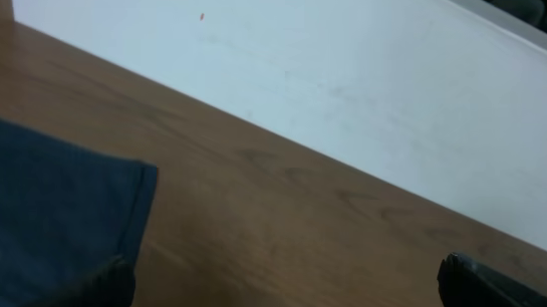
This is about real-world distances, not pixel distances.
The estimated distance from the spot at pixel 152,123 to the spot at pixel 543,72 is 679 mm.
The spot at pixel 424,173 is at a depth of 687 mm.
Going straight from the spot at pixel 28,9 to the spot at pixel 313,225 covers 671 mm.
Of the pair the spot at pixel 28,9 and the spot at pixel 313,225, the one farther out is the spot at pixel 28,9.
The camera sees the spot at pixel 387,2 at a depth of 513 mm.
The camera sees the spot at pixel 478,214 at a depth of 726 mm.
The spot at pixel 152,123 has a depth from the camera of 585 mm.
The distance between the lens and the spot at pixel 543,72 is 528 mm.
